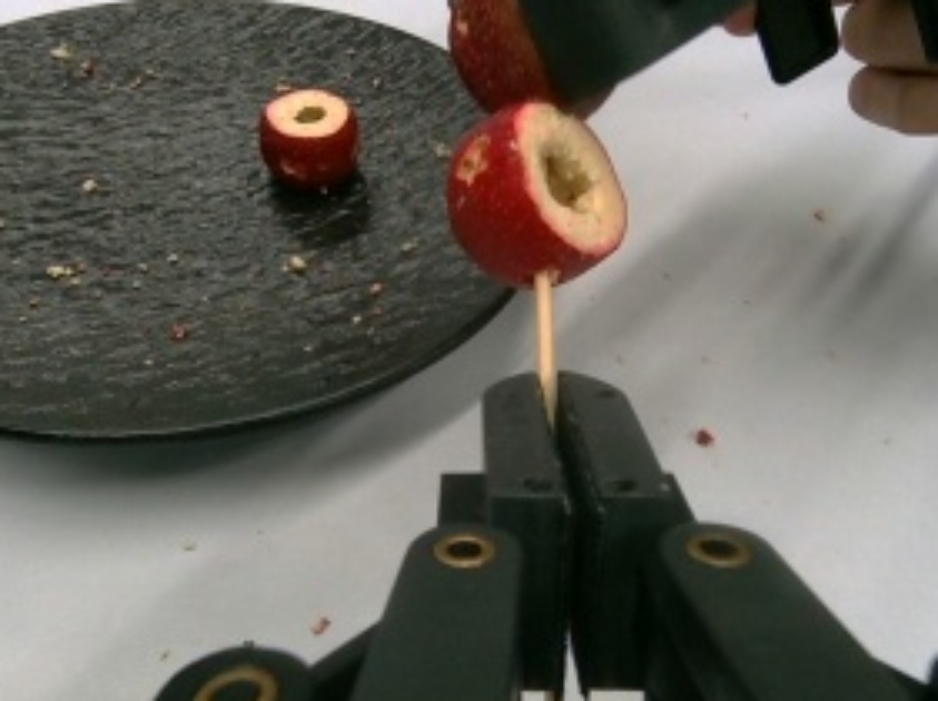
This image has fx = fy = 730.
Which way across the photo must the round black textured plate near <38, 235> be dragged so that it reaches the red cored fruit near <535, 201>? Answer right or left.
Answer:
Right.
Would a 4 centimeters gap between the fingers be too small for the red cored fruit near <535, 201>? (Y/N)
Answer:
N.
Against the red cored fruit near <535, 201> as a reference, what is the depth of the round black textured plate near <38, 235> relative to the camera? Answer farther or closer.
Answer:
Farther.
